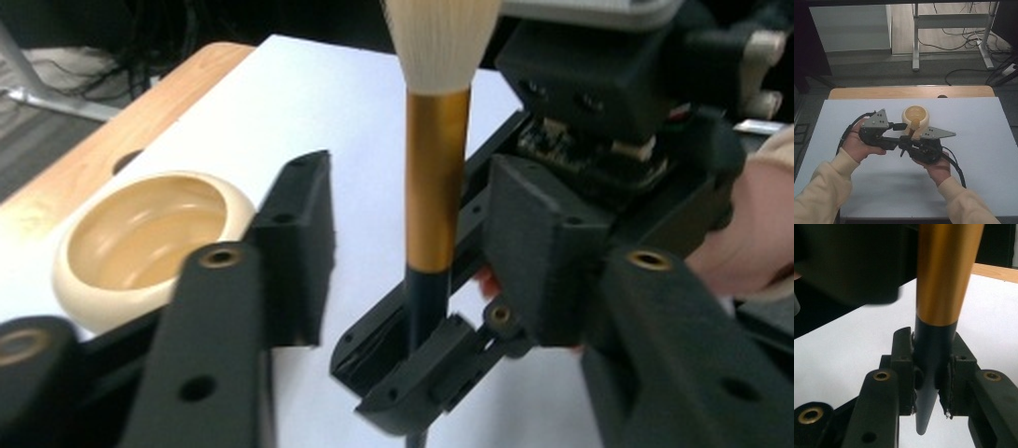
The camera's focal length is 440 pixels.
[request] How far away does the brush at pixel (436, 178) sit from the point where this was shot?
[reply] 10.0 cm
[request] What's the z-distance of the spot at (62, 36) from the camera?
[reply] 155.6 cm
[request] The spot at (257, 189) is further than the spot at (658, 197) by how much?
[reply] 25.3 cm
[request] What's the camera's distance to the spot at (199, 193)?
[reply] 25.0 cm
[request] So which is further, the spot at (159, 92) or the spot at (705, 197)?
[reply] the spot at (159, 92)
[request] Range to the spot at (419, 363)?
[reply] 12.0 cm
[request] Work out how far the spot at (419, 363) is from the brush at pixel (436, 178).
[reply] 5.2 cm
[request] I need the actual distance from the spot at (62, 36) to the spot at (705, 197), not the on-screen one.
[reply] 204.5 cm
